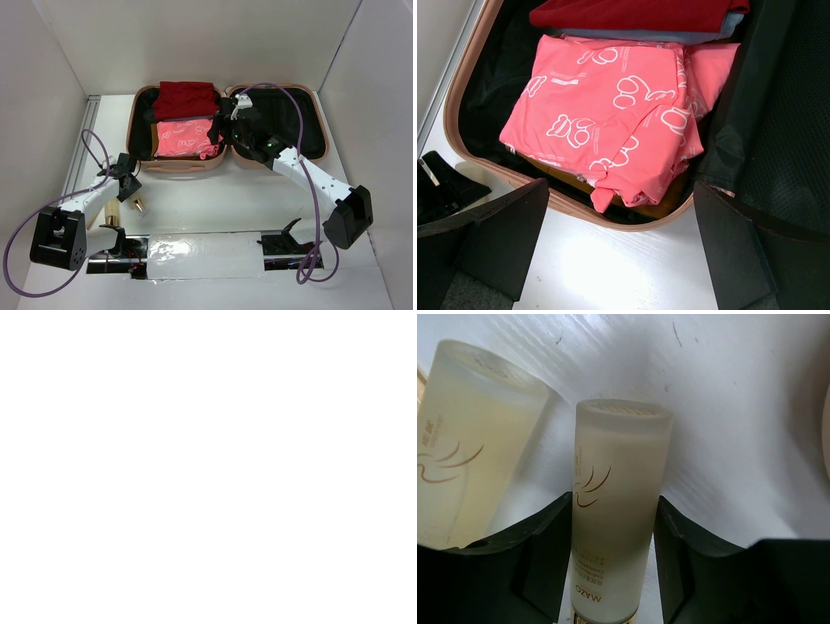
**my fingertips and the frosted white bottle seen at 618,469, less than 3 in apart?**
Yes.

